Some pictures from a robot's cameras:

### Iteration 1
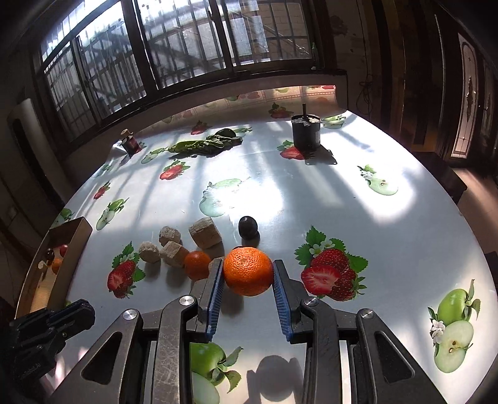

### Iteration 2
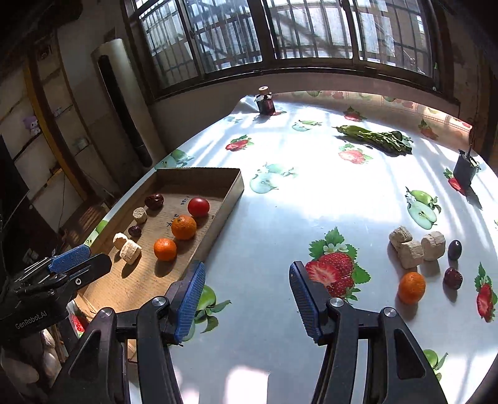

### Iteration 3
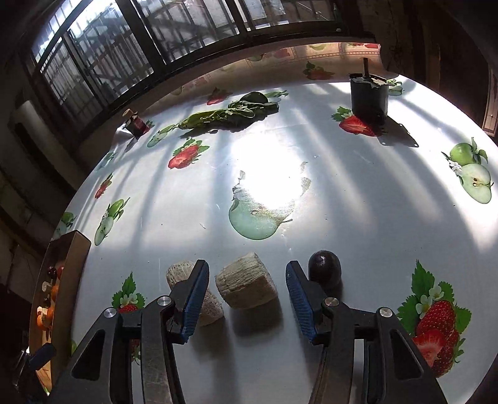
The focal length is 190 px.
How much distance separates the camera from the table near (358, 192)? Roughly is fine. 15 centimeters
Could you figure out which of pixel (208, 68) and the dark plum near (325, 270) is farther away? pixel (208, 68)
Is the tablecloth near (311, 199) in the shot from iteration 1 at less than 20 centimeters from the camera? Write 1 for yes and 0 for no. 0
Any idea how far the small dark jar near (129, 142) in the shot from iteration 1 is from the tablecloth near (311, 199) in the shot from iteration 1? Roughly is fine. 67 centimeters
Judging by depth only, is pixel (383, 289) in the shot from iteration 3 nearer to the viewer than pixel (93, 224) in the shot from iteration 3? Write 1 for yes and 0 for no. 1
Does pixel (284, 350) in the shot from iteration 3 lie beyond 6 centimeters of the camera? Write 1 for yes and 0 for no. 1
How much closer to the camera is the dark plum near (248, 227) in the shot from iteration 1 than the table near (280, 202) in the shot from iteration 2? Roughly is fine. 6 centimeters
